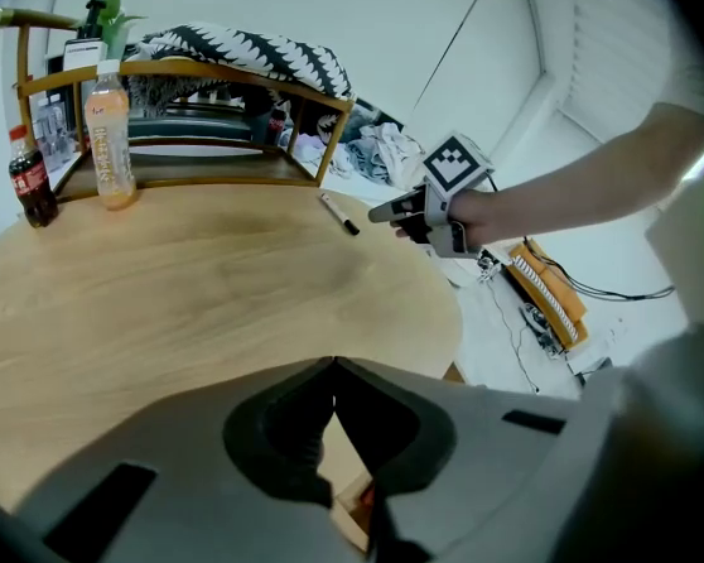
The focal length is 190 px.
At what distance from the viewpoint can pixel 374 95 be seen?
28.63 inches

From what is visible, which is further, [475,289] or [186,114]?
[475,289]

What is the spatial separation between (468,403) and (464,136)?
28.1 centimetres

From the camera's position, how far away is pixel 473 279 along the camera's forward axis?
1.42 metres

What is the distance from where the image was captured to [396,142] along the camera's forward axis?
0.96 m

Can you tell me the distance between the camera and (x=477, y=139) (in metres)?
1.48

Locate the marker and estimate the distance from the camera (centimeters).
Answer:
(341,213), 41.5 centimeters

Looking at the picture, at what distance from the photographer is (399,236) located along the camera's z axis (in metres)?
0.34

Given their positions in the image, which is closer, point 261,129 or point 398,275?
point 398,275

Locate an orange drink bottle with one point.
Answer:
(110, 139)

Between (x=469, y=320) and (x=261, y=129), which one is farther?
(x=469, y=320)

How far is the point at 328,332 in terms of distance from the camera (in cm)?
23.2

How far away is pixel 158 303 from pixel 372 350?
262 mm

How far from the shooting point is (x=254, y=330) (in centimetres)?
19.0

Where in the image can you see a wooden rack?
(184,71)

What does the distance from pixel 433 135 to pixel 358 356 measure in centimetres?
164.3

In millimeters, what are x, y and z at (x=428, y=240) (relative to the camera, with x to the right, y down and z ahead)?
(121, -64, 289)

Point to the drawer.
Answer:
[348, 514]

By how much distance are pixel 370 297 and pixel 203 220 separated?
0.972 ft

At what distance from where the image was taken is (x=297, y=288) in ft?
0.82

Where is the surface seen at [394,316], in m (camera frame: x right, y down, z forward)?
(0.068, 0.056, 0.304)

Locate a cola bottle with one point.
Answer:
(30,178)
